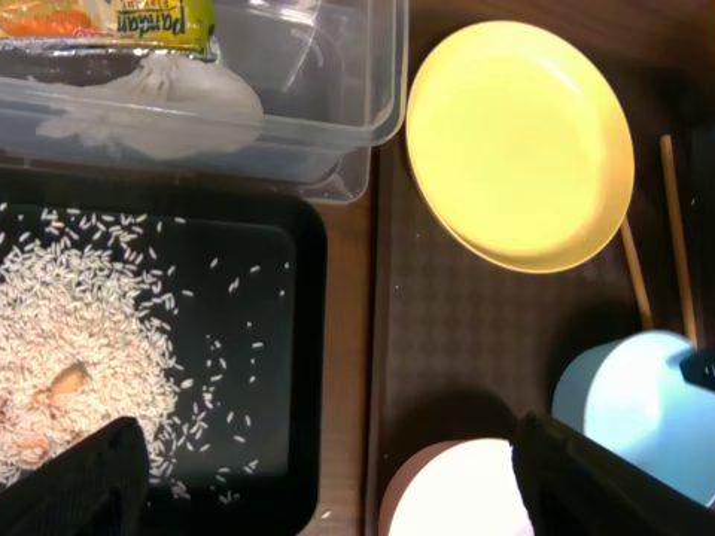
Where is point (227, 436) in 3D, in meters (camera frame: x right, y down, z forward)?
(-0.077, 0.100, 0.281)

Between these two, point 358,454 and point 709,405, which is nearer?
point 358,454

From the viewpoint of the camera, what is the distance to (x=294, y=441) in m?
0.291

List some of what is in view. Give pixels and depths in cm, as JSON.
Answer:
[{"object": "wrapper", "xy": [90, 23], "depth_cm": 26.8}, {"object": "black tray", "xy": [277, 255], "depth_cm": 30.5}]

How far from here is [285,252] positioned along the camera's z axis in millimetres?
306

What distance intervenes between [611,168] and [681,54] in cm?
15.5

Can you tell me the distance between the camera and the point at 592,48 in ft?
1.326

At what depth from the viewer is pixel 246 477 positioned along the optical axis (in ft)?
0.922

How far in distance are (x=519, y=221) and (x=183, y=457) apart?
0.275 metres

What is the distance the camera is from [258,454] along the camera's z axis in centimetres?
28.5

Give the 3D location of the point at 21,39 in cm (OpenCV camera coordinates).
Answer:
(-18.6, -12.7, 25.3)

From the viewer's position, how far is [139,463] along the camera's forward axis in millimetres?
92

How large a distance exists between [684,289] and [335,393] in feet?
0.968

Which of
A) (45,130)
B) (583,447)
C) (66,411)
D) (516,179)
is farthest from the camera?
(516,179)

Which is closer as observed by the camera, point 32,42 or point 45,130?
point 45,130

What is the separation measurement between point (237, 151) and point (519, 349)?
23.4 cm

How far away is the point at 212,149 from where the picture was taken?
9.98 inches

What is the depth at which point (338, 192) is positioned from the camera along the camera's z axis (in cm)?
31.9
